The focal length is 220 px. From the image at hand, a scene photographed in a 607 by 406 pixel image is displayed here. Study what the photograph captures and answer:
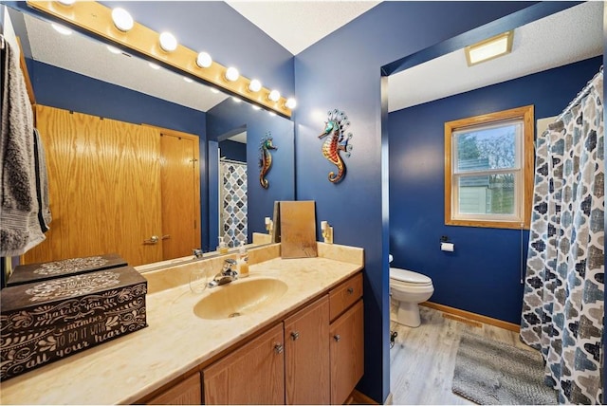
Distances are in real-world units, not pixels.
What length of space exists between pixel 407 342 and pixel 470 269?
1099 millimetres

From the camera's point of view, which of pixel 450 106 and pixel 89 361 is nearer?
pixel 89 361

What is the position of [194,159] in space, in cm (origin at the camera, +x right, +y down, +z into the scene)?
(-63, -25, 126)

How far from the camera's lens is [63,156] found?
2.83ft

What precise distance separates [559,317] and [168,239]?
2575mm

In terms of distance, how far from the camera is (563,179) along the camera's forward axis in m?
1.61

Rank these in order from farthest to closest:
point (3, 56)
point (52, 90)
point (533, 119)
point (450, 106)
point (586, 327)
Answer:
point (450, 106) > point (533, 119) > point (586, 327) > point (52, 90) > point (3, 56)

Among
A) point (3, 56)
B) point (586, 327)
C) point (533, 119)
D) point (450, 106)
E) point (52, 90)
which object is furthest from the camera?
point (450, 106)

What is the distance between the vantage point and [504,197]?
2318 millimetres

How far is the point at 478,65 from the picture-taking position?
1.96 meters

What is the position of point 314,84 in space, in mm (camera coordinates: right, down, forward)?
(84, -908, 1687)

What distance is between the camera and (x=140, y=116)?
1053mm

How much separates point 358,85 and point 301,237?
113 centimetres

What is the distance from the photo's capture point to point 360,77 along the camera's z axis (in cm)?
145

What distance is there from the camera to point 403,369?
1706 mm

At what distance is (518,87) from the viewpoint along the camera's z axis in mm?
2133

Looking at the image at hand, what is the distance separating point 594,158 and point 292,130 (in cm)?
184

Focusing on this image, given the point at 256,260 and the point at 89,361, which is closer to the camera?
the point at 89,361

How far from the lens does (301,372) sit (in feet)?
3.18

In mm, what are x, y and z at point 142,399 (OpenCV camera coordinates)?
(-387, 474, 528)

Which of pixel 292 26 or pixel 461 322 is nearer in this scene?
pixel 292 26

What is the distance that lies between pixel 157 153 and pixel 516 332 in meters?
3.37

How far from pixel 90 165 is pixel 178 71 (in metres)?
0.63
